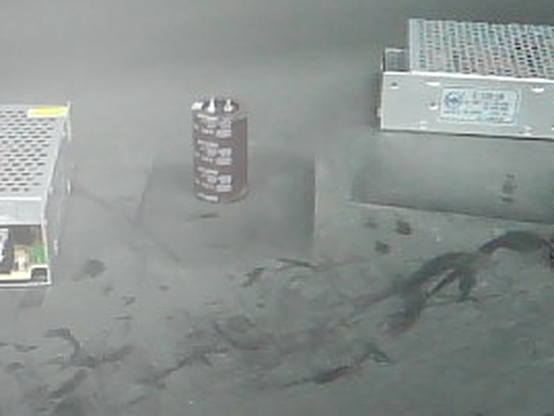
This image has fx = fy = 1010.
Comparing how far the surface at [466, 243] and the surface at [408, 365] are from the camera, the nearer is the surface at [408, 365].
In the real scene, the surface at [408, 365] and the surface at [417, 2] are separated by 49.0 cm, point to point.
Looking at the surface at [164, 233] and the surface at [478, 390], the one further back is the surface at [164, 233].
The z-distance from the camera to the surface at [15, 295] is 47.9 cm.
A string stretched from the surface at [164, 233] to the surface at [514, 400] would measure 20.4 cm.
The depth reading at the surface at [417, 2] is 86.1 cm.
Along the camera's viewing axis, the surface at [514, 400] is 41.8 cm out.
